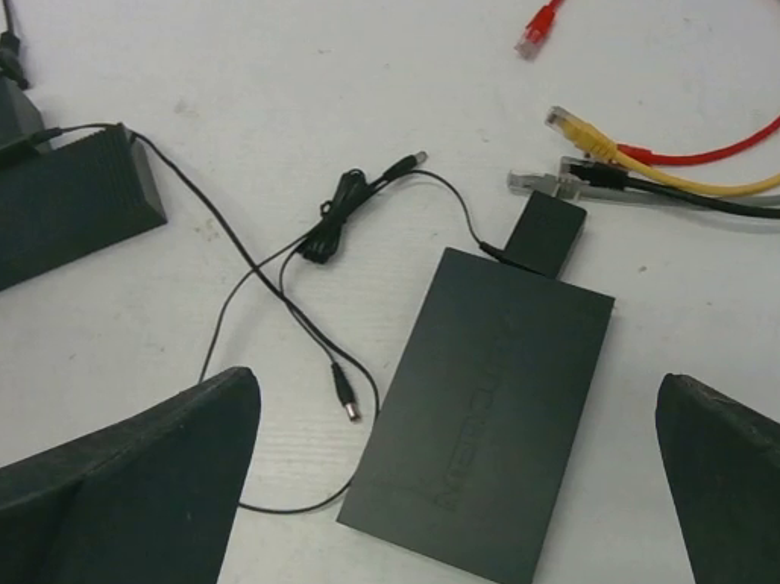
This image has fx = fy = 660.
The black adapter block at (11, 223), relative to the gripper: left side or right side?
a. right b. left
b.
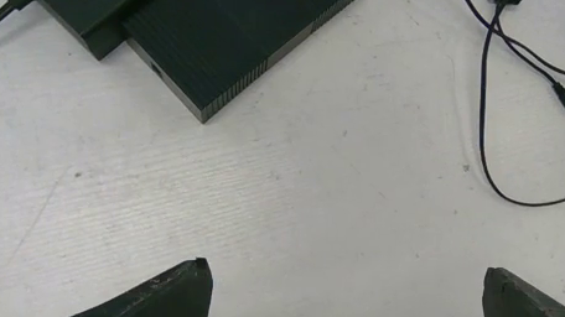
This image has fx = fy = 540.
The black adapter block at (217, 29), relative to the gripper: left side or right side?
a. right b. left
b.
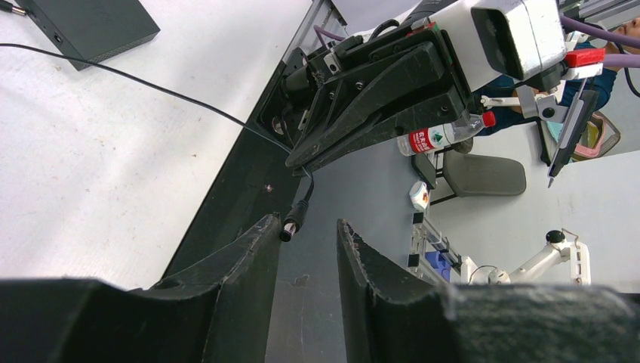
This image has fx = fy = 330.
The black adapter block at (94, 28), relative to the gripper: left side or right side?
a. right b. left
b.
